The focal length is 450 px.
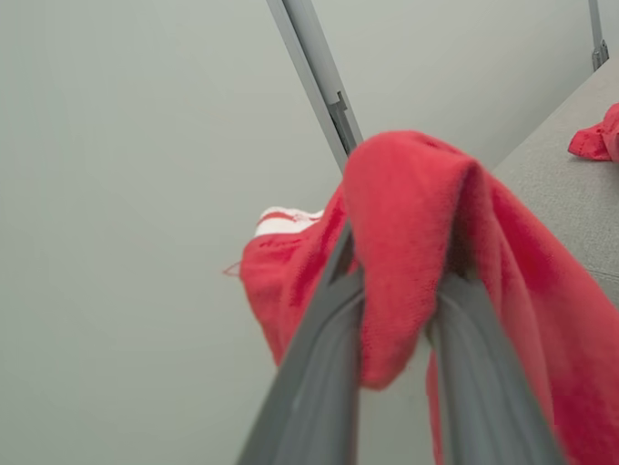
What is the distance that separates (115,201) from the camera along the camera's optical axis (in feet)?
2.017

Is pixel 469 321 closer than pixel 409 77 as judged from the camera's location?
Yes

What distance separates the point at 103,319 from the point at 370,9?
0.637m

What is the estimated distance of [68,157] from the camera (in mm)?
578

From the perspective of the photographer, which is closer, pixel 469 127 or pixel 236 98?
pixel 236 98

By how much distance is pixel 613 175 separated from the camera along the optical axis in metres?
0.457

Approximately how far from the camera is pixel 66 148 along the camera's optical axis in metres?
0.576

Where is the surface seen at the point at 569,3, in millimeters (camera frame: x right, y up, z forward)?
(769, 689, 1148)

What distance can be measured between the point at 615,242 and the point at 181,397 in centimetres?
61.6

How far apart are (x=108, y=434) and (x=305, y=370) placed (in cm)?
69.0

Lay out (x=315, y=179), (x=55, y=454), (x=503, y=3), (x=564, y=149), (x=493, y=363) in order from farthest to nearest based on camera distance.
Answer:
(x=503, y=3), (x=315, y=179), (x=55, y=454), (x=564, y=149), (x=493, y=363)

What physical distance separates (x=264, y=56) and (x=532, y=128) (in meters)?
0.823

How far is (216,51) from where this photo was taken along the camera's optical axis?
644 millimetres

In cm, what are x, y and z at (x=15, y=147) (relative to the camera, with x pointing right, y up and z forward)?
(-31.9, 9.6, 54.9)

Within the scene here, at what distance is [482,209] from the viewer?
0.080 meters

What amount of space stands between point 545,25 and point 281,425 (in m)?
1.363

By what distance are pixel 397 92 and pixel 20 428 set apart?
0.745 metres

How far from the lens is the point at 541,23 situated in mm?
1082

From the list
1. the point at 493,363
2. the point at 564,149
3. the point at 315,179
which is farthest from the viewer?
the point at 315,179

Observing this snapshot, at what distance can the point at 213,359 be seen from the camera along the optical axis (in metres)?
0.728

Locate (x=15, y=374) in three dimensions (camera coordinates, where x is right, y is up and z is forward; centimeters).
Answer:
(-32.9, -15.9, 59.2)

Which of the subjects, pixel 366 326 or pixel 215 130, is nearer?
pixel 366 326

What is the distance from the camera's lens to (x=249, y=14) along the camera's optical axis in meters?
0.659
